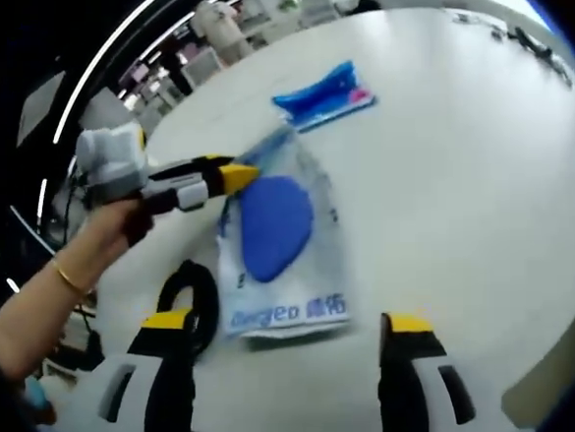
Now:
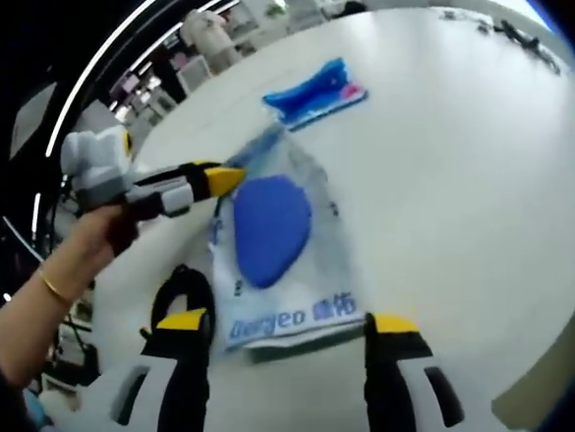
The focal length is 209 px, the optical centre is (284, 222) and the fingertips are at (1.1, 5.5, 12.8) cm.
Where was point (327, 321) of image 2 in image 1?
[319, 318]
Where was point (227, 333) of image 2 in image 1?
[228, 322]
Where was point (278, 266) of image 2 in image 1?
[279, 264]
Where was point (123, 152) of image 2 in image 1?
[139, 147]
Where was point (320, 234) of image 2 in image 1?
[320, 239]
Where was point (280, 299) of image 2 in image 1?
[278, 294]
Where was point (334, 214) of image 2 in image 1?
[334, 219]
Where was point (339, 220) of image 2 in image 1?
[338, 226]
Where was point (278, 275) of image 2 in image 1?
[279, 270]
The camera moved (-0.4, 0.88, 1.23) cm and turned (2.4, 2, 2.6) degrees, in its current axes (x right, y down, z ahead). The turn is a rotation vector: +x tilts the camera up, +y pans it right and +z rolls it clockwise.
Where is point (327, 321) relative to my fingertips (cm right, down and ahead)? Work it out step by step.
Same point in image 1: (319, 318)
Lens distortion: too large to triangulate
Depth ~ 11.4 cm
Right of the camera ~ 2.6 cm
Down from the camera ~ 5.9 cm
From the fingertips = (right, down, depth) - fingertips = (2.6, 5.9, 11.4) - (1.1, 5.5, 12.8) = (1.5, 0.4, -1.4) cm
Between the fingers? yes
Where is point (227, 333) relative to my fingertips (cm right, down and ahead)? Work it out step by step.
Same point in image 1: (228, 322)
Lens distortion: too large to triangulate
Depth ~ 13.3 cm
Right of the camera ~ -4.1 cm
Down from the camera ~ 8.0 cm
From the fingertips = (right, down, depth) - fingertips = (-4.1, 8.0, 13.3) - (1.1, 5.5, 12.8) = (-5.2, 2.5, 0.5) cm
Between the fingers? no
